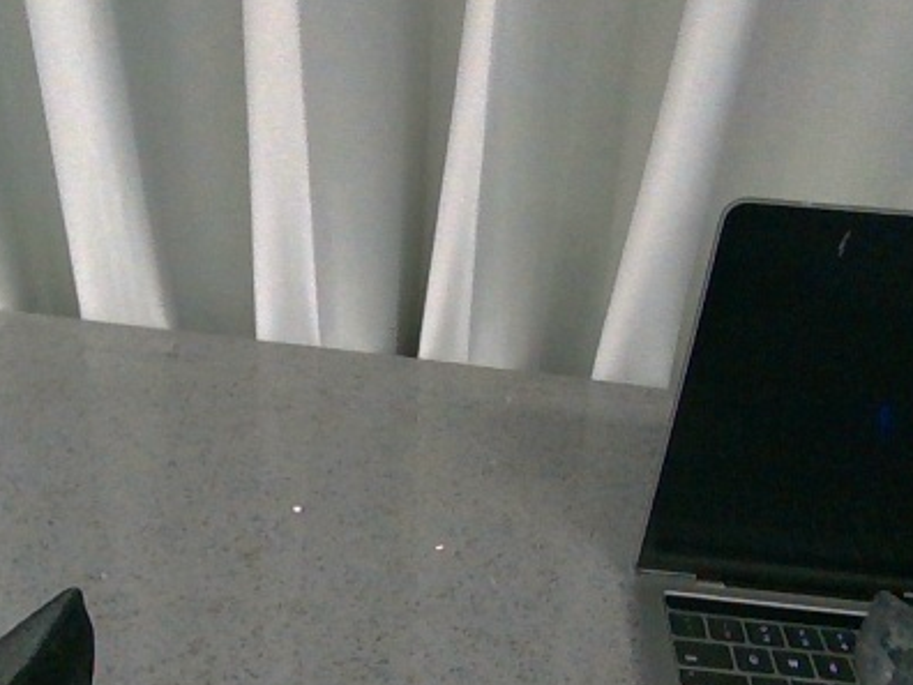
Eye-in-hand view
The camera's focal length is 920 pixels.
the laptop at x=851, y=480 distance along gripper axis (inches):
11.7
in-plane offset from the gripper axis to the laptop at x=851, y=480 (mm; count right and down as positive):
[+221, +175]
